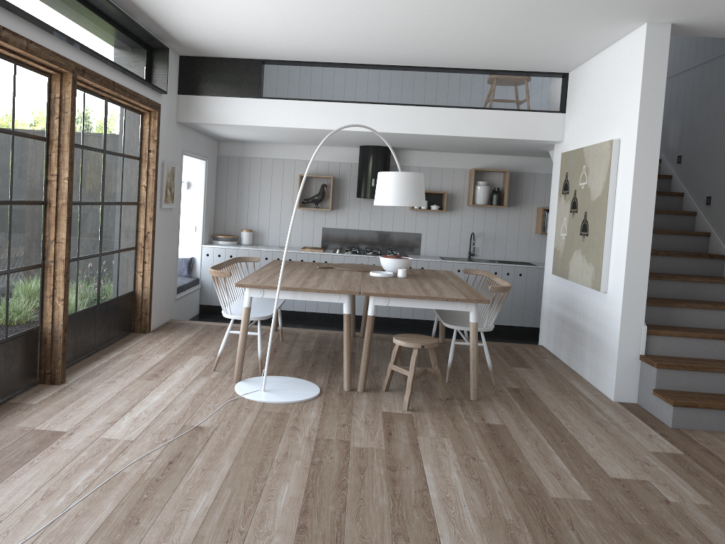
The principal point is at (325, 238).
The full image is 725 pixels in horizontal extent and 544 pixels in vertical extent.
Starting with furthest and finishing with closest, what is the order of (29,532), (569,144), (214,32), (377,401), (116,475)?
(569,144)
(214,32)
(377,401)
(116,475)
(29,532)

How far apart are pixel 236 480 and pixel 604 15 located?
3974mm

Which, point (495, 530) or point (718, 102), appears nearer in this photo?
point (495, 530)

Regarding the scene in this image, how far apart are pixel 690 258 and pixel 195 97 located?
501 cm

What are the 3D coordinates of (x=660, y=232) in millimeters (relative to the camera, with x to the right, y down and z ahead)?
(3072, -53, 5758)

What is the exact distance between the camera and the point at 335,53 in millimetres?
6121

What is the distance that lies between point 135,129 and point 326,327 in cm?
330

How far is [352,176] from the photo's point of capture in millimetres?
8459

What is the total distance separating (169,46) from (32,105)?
7.93 feet

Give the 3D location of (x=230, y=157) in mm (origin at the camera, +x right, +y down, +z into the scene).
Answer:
(-1315, -1104, 8548)

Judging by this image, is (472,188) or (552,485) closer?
(552,485)

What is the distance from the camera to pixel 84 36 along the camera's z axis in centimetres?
470

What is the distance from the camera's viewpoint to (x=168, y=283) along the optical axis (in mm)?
6752

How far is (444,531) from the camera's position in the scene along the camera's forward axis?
2.70m

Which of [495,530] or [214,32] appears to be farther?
[214,32]

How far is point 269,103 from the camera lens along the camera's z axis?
658 cm

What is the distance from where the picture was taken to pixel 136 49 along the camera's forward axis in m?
5.74

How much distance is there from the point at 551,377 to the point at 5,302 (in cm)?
429

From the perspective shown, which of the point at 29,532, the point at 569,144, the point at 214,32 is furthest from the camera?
the point at 569,144

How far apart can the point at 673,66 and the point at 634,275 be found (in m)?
3.22

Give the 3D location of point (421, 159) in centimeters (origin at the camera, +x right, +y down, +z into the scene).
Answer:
(128, -106, 840)

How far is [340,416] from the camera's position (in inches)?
161

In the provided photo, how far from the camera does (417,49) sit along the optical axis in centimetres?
578
